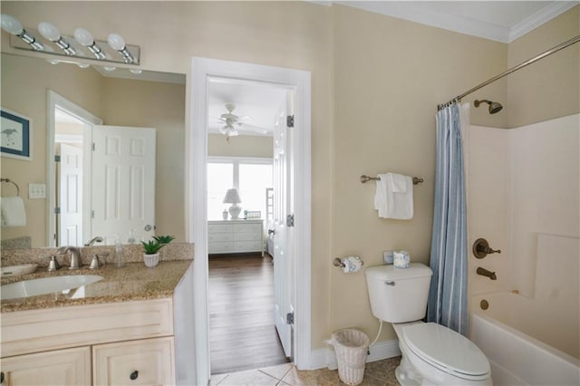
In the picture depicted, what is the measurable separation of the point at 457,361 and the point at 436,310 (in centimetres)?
60

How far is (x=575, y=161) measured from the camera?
156 centimetres

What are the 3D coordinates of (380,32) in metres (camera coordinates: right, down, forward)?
(0.66, -1.18, 1.66)

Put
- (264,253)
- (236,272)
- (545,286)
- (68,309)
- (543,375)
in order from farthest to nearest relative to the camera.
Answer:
1. (264,253)
2. (236,272)
3. (545,286)
4. (543,375)
5. (68,309)

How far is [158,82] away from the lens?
144cm

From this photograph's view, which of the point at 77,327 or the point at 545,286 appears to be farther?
the point at 545,286

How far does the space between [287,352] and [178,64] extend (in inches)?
85.4

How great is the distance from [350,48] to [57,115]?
1917 millimetres

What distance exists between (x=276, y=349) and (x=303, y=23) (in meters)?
2.46

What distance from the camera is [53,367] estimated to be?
91 centimetres

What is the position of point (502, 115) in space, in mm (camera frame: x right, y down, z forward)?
(1856, -677, 1971)

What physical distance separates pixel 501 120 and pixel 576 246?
3.56ft

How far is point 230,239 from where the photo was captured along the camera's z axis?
14.5ft

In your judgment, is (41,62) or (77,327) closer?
(77,327)

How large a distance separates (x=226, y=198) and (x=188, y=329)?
3412 mm

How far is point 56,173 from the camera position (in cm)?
134

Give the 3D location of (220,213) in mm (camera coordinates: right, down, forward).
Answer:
(-1453, 427, 4730)

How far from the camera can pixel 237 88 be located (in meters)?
2.66

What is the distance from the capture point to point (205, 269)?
146cm

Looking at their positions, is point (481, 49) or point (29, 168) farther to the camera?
point (481, 49)

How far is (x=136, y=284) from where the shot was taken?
1.04m

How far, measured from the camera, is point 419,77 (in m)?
1.74

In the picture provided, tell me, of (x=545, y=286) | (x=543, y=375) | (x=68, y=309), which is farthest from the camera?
(x=545, y=286)
